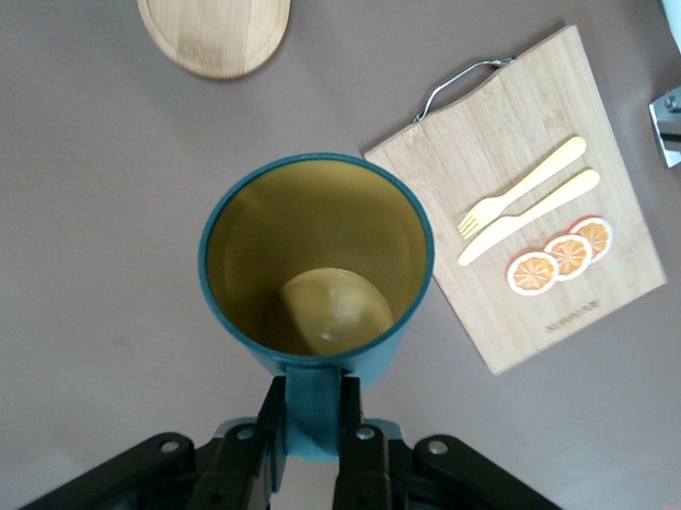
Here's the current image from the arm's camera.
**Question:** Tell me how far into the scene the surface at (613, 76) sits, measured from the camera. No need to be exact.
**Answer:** approximately 44 centimetres

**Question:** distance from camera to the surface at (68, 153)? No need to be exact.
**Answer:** approximately 43 centimetres

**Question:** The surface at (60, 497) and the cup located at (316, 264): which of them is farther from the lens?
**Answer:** the cup located at (316, 264)

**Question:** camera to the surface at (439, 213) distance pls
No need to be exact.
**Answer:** approximately 46 centimetres

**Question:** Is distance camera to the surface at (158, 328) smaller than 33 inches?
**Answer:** yes

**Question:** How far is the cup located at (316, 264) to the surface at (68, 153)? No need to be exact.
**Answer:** approximately 36 centimetres

